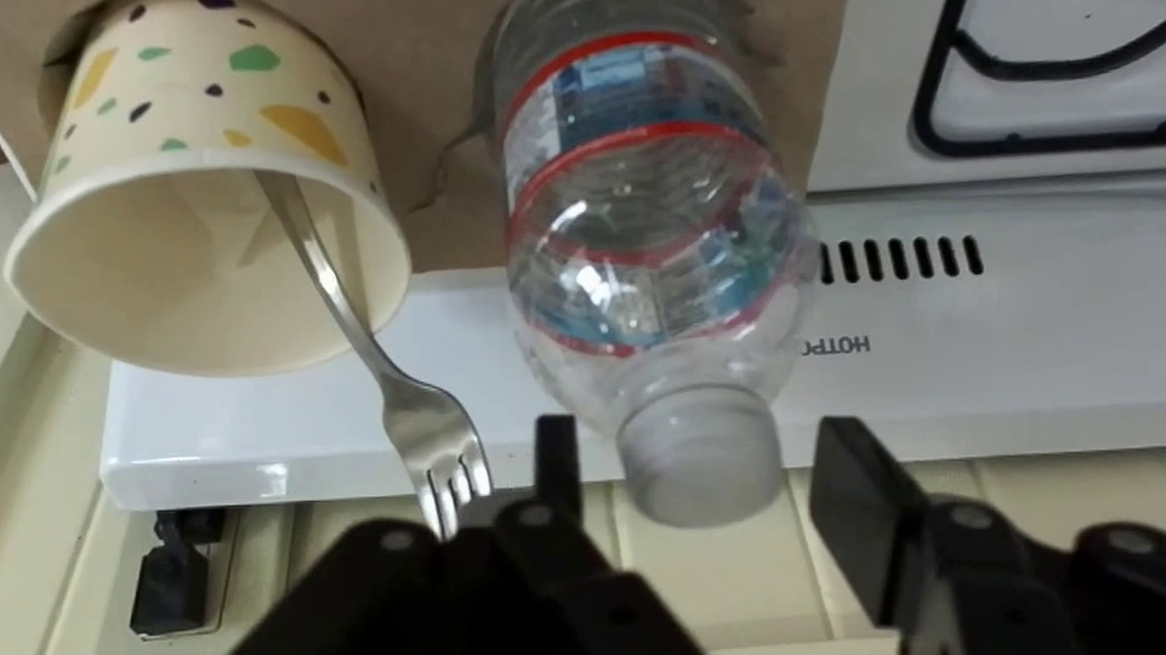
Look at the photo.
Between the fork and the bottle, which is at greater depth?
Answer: the fork
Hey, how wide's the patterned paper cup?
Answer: approx. 8.4 cm
